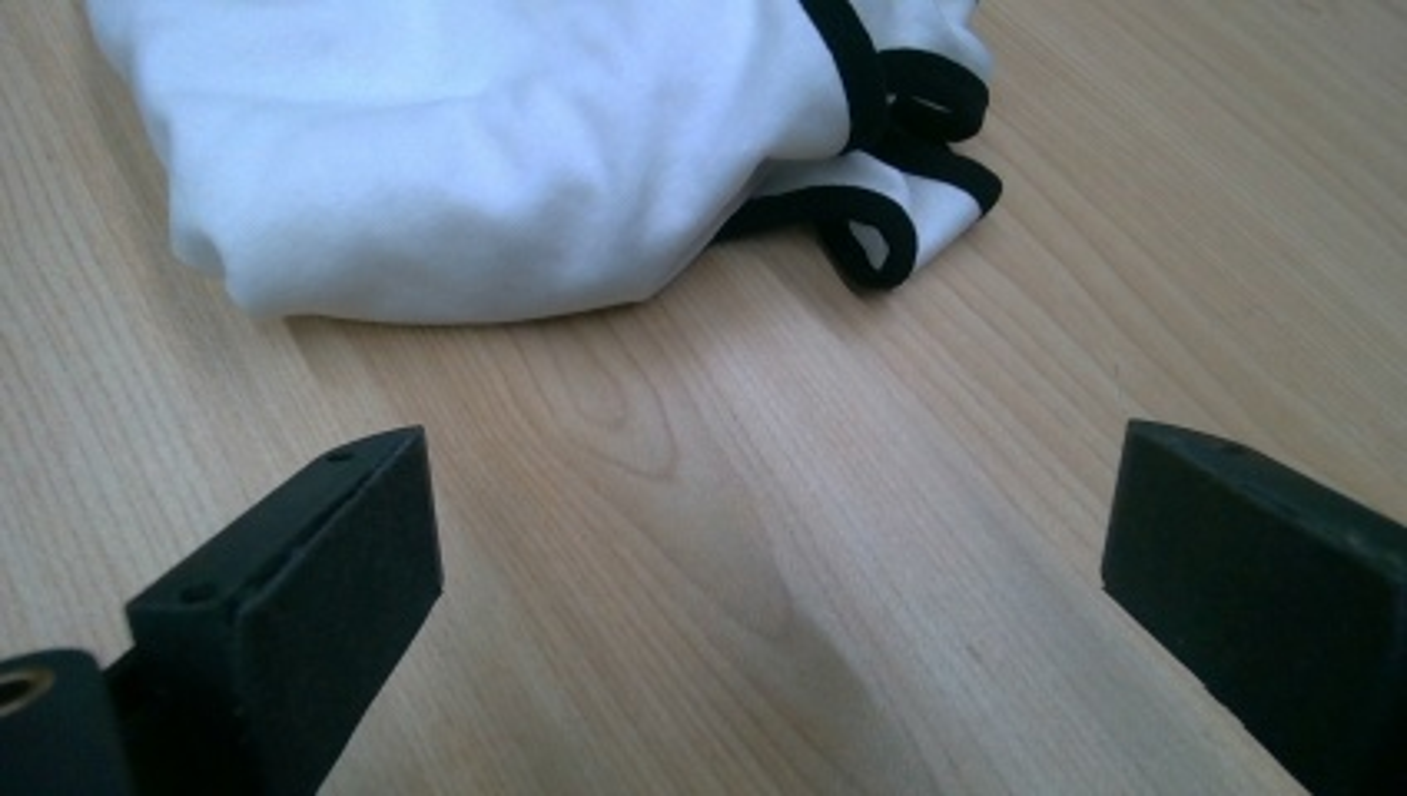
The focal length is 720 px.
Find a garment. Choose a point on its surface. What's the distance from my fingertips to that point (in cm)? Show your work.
Where the fingertips would meet: at (759, 439), depth ~ 11.2 cm
Garment: at (499, 150), depth ~ 12.5 cm
Ahead = object depth - fingertip depth = 12.5 - 11.2 = 1.3 cm
Right of the fingertips ~ -4.4 cm
Down from the fingertips ~ -5.0 cm
Distance = sqrt(ahead**2 + right**2 + down**2) = sqrt(1.3**2 + (-4.4)**2 + (-5.0)**2) = 6.8 cm
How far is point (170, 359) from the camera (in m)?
0.133
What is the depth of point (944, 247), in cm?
16.9
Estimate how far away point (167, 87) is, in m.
0.124
